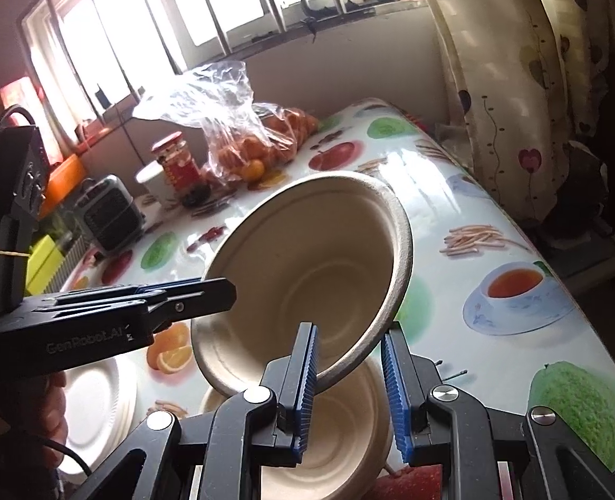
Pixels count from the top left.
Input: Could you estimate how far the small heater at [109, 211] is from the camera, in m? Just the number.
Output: 0.539
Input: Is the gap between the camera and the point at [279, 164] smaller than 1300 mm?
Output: Yes.
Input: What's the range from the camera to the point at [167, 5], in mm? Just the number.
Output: 611
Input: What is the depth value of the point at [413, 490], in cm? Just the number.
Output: 15.0
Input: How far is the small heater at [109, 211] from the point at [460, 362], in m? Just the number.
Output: 0.613
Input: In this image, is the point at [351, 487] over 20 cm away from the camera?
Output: No.
